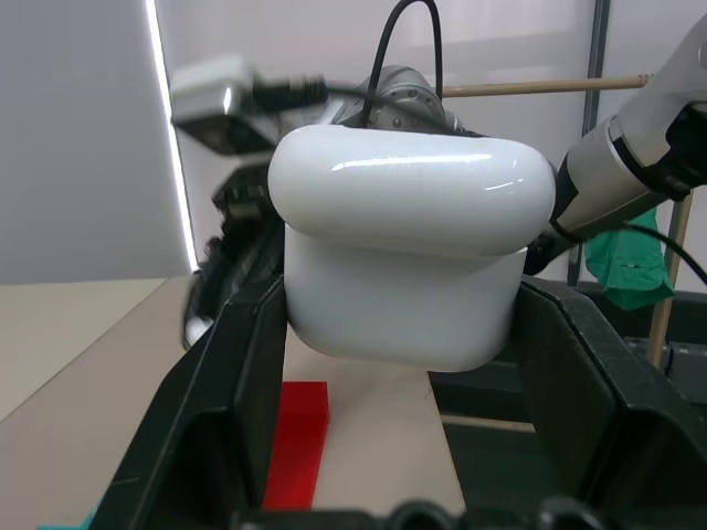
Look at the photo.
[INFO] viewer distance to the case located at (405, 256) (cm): 8.5
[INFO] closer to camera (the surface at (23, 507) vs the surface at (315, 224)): surface at (315, 224)
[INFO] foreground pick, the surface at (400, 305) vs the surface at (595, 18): surface at (400, 305)
